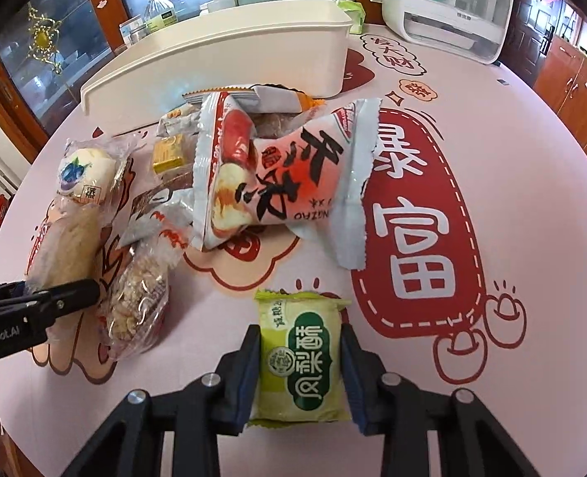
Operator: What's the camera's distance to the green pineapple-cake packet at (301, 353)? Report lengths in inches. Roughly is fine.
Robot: The camera is 4 in from the green pineapple-cake packet at (301, 353).
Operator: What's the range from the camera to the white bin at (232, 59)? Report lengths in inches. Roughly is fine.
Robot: Looks like 7 in.
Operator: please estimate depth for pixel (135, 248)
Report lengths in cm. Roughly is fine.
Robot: Maybe 16 cm.
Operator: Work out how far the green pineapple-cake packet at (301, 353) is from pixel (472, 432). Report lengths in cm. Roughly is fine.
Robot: Roughly 8 cm.
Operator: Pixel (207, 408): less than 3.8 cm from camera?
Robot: No
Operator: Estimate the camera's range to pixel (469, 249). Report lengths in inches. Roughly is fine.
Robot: Estimated at 6 in.
